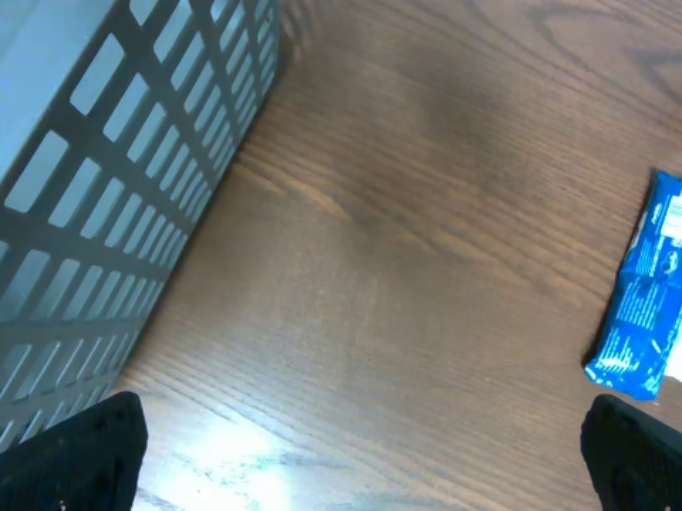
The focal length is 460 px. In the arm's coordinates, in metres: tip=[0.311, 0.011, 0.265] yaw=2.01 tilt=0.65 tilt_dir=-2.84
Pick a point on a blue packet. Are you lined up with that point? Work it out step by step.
Blue packet: pixel (624, 368)
Where the gripper would land if it went straight down: (323, 364)
Offset right in the picture ~ 0.238 m
Offset up in the picture ~ -0.001 m
Picture right, in the arm's axes = (cos(yaw), sin(yaw)) = (cos(2.01), sin(2.01)) = (-0.425, 0.905)
Picture up, in the arm's axes = (-sin(yaw), cos(yaw)) = (-0.905, -0.425)
Move = offset right * picture right + offset up * picture up = 0.238 * (-0.425, 0.905) + (-0.001) * (-0.905, -0.425) = (-0.100, 0.216) m
New position = tip + move = (0.311, 0.011) + (-0.100, 0.216) = (0.211, 0.227) m
Length of the move = sqrt((-0.100)**2 + 0.216**2) = 0.238 m
Lined up (within 0.02 m)? 0.238 >= 0.02, so no
